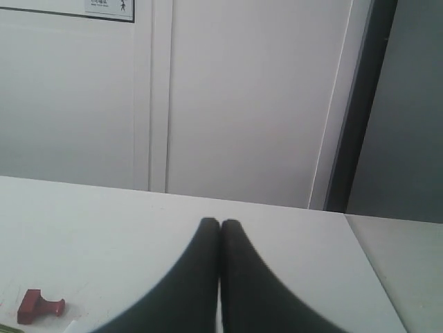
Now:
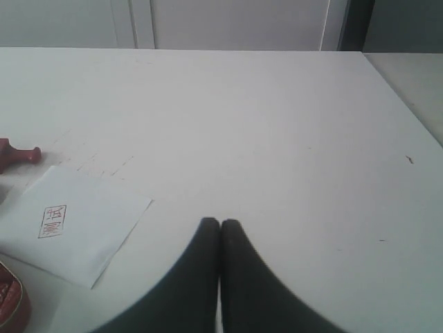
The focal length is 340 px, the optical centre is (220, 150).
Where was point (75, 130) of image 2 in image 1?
[94, 280]
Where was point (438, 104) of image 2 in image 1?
[406, 279]
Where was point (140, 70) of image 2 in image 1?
[154, 216]
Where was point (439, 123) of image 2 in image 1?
[405, 300]
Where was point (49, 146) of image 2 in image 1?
[71, 297]
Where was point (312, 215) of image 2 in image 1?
out of view
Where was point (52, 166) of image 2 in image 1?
[73, 321]
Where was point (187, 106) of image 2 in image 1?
hidden
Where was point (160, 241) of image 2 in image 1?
out of view
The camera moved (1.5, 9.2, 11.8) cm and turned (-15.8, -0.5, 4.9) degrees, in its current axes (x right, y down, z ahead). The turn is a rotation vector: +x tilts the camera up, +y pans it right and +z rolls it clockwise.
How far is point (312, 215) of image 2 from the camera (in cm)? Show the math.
Match in image 1: out of view, so can't triangulate
Depth ≈ 33.4 cm
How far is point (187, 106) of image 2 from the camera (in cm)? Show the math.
Match in image 1: hidden, so can't triangulate
Depth ≈ 51.0 cm
